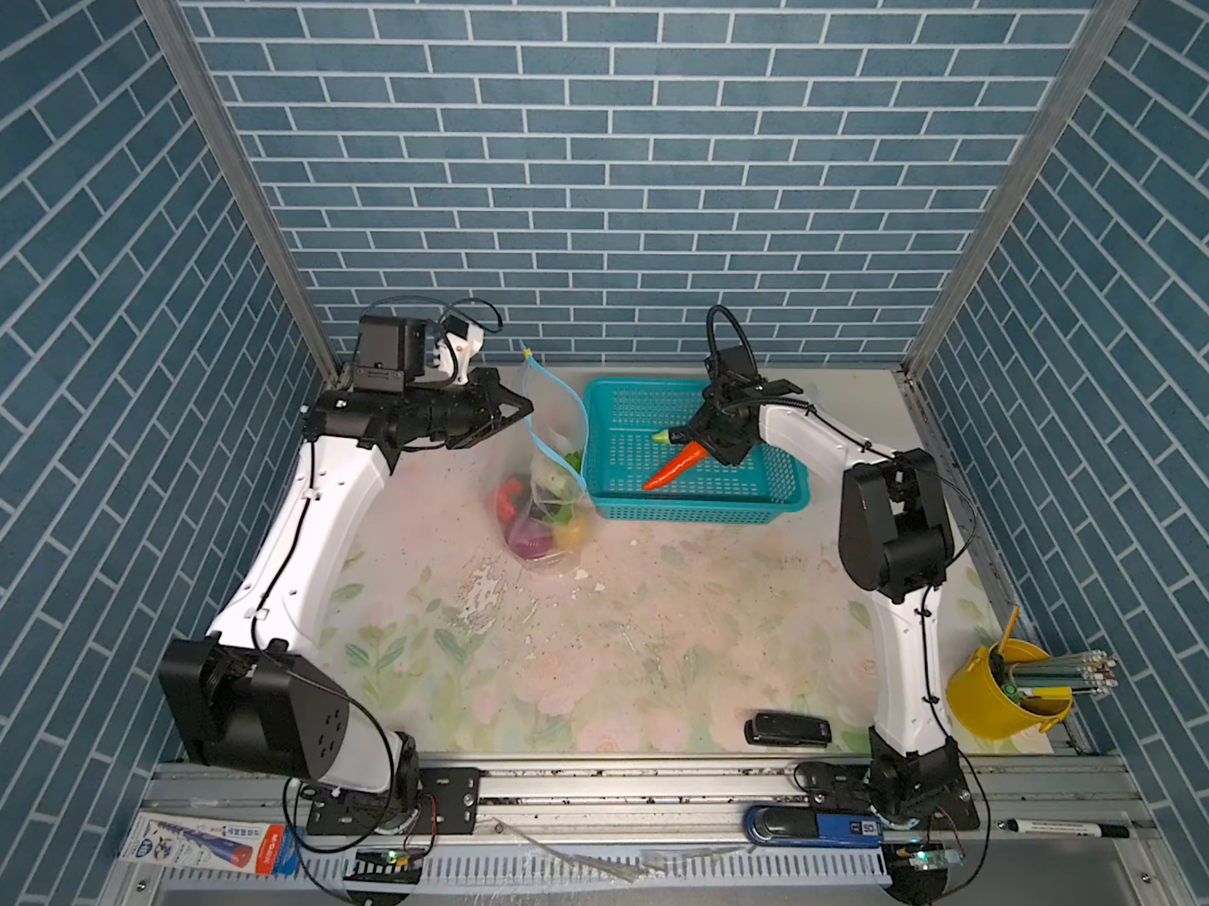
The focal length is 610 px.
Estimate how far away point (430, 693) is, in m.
0.838
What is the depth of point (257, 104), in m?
0.873
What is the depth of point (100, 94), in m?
0.692
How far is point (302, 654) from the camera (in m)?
0.432
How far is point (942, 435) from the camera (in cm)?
119.0
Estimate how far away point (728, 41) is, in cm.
81.1
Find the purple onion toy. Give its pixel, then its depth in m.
(530, 538), 0.918 m
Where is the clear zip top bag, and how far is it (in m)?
(551, 518), 0.838 m
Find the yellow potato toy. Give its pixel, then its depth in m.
(575, 531), 0.912 m
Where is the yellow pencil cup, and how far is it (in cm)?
(983, 700), 74.3 cm
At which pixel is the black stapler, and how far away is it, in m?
(769, 728), 0.773 m
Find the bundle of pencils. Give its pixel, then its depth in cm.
(1093, 672), 68.7 cm
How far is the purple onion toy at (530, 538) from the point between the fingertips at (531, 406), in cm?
25.0
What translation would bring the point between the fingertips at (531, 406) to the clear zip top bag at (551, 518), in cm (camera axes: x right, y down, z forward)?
2.0, 15.2, 7.5
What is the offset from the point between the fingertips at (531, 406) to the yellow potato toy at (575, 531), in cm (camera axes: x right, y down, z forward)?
4.9, 18.2, 14.9
